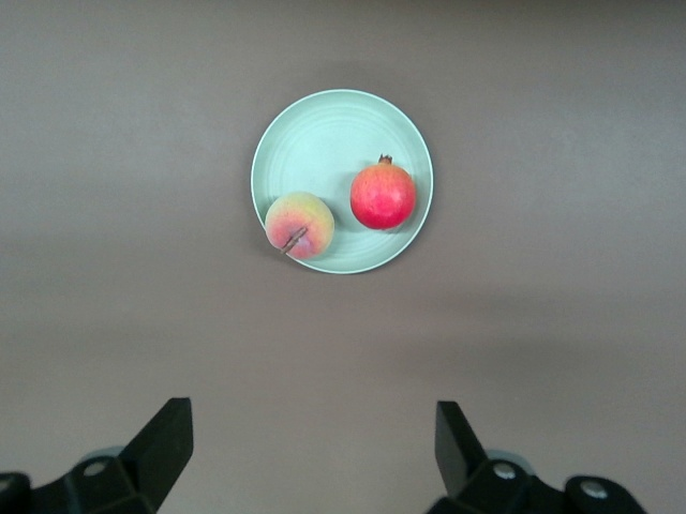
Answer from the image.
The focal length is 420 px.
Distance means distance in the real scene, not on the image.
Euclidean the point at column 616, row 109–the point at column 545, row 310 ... 27.3 cm
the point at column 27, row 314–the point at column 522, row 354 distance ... 68.1 cm
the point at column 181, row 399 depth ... 14.3 cm
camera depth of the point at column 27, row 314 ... 56.2 cm
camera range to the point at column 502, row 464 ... 10.7 cm
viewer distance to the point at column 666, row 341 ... 56.5 cm
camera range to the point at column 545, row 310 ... 55.9 cm
